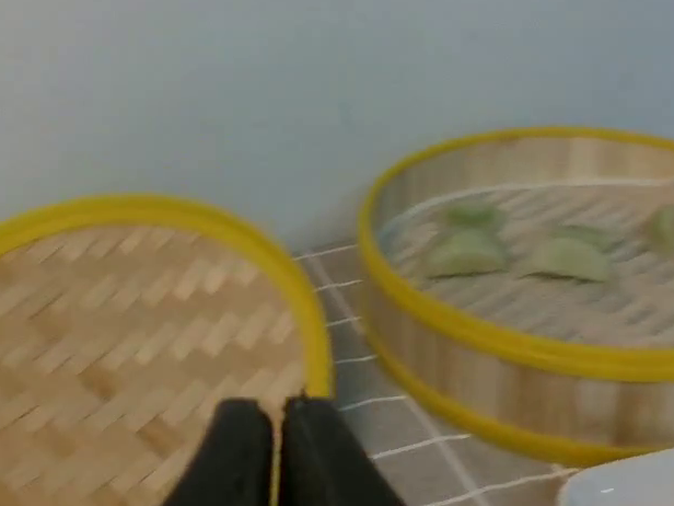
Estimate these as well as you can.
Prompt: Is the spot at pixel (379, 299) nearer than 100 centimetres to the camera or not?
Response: yes

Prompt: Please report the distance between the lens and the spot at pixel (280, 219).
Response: 68.8 centimetres

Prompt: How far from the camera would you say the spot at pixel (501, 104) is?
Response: 71.0 centimetres

